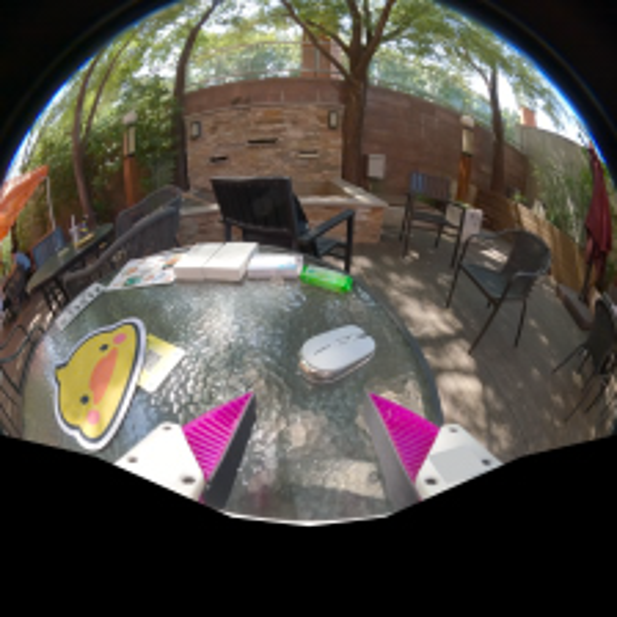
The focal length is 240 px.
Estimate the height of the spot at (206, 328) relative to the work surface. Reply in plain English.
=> The spot at (206, 328) is 0.000 meters above the work surface.
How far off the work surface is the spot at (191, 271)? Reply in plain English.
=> The spot at (191, 271) is 0.020 meters above the work surface.
